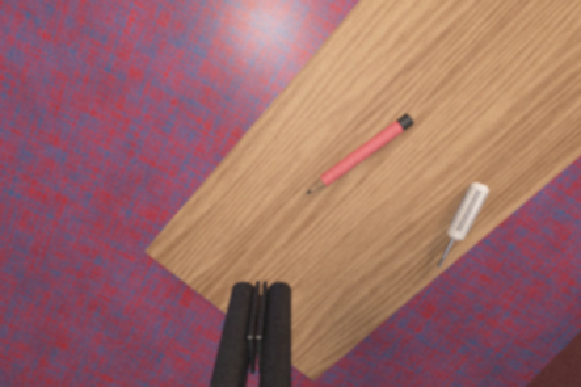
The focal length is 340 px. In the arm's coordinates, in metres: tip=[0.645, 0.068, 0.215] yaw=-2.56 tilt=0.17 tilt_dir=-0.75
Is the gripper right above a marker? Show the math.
Marker: at (363, 152)
Going straight down, the gripper lands at: (290, 165)
Offset right in the image ≈ 0.067 m
Offset up in the image ≈ 0.016 m
Image right, in the arm's axes = (cos(yaw), sin(yaw)) = (cos(-2.56), sin(-2.56)) = (-0.836, -0.549)
Image up, in the arm's axes = (-sin(yaw), cos(yaw)) = (0.549, -0.836)
Move = offset right × image right + offset up × image up = 0.067 × (-0.836, -0.549) + 0.016 × (0.549, -0.836) = (-0.047, -0.050) m
New position = tip + move = (0.645, 0.068) + (-0.047, -0.050) = (0.598, 0.018) m
Length of the move = √((-0.047)² + (-0.050)²) = 0.069 m
Lined up (within 0.02 m)? 0.069 ≥ 0.02, so no
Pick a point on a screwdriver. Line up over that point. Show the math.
Screwdriver: at (464, 214)
Going straight down, the gripper lands at: (290, 165)
Offset right in the image ≈ 0.164 m
Offset up in the image ≈ -0.040 m
Image right, in the arm's axes = (cos(yaw), sin(yaw)) = (cos(-2.56), sin(-2.56)) = (-0.836, -0.549)
Image up, in the arm's axes = (-sin(yaw), cos(yaw)) = (0.549, -0.836)
Move = offset right × image right + offset up × image up = 0.164 × (-0.836, -0.549) + (-0.040) × (0.549, -0.836) = (-0.159, -0.057) m
New position = tip + move = (0.645, 0.068) + (-0.159, -0.057) = (0.486, 0.011) m
Length of the move = √((-0.159)² + (-0.057)²) = 0.169 m
Lined up already (within 0.02 m)? 0.169 ≥ 0.02, so no
